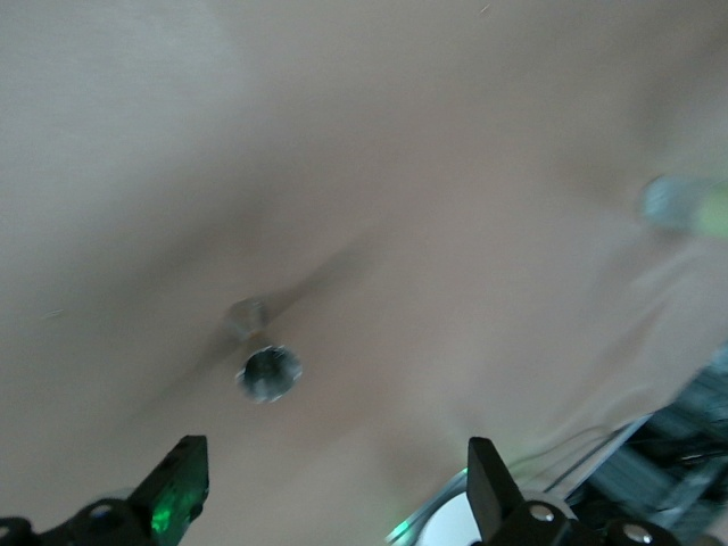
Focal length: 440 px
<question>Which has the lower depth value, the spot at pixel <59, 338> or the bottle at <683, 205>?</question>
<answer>The spot at pixel <59, 338>.</answer>
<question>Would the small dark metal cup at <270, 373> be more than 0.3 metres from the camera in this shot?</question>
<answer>Yes.</answer>
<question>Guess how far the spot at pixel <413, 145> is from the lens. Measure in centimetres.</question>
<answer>~46.7 centimetres.</answer>
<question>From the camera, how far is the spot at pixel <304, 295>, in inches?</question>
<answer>~18.5 inches.</answer>
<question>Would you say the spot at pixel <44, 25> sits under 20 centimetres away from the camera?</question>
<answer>No.</answer>
